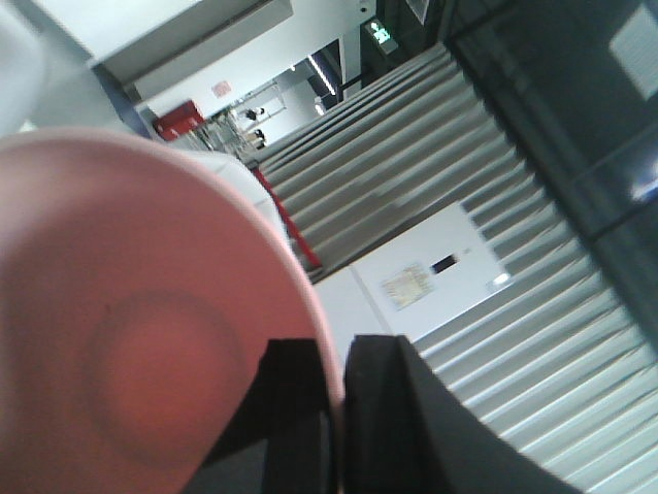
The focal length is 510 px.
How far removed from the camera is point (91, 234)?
0.14 m

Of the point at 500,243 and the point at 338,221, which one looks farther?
the point at 338,221

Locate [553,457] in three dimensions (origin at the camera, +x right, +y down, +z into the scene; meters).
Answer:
(1.370, 1.283, 3.166)

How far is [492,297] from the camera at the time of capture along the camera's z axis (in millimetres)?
3313

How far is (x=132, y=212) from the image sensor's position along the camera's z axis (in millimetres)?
140

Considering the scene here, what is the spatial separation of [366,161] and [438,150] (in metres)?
0.53

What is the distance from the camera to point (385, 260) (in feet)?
9.69

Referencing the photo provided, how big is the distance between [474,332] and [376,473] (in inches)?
134.01

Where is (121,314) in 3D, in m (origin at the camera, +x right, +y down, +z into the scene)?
(-0.064, 0.021, 0.158)

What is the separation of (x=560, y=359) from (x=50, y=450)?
11.474 ft

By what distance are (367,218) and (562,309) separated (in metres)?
1.42

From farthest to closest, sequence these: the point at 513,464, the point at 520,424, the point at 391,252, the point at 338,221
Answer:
the point at 338,221, the point at 520,424, the point at 391,252, the point at 513,464

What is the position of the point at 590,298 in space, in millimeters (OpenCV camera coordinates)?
(1654, 325, 3255)

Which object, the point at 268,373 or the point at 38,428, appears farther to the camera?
the point at 38,428

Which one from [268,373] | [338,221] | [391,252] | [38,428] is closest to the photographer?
[268,373]

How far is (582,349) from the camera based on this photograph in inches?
127.31

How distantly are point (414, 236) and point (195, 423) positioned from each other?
112.53 inches

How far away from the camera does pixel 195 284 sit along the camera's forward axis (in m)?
0.15

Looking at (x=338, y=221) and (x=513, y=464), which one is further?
(x=338, y=221)

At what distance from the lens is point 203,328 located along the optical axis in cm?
15.6

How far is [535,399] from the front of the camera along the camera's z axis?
3.22 metres

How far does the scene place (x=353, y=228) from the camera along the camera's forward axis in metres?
3.71

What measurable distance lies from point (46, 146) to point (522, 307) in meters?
3.46
